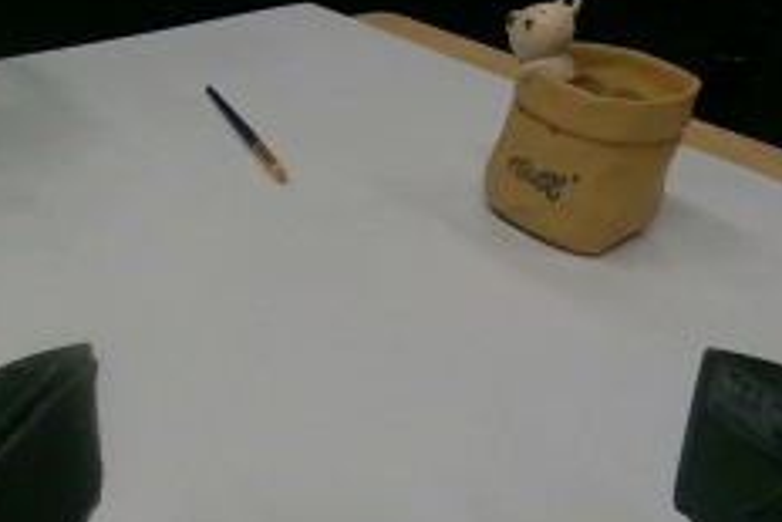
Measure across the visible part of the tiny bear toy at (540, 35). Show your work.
True span ~ 2.7 cm
Edges: (507, 35), (571, 35)
Span in the image = 571 - 507 = 64 px
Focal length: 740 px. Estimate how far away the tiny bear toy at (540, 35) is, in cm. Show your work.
Depth = focal length * true span / span in the image = 740 * 2.7 / 64 = 31.2 cm
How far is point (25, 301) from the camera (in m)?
0.322
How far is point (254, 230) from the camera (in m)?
0.369
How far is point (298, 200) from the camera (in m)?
0.394
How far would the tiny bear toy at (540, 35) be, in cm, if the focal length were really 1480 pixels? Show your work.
Depth = focal length * true span / span in the image = 1480 * 2.7 / 64 = 62.4 cm
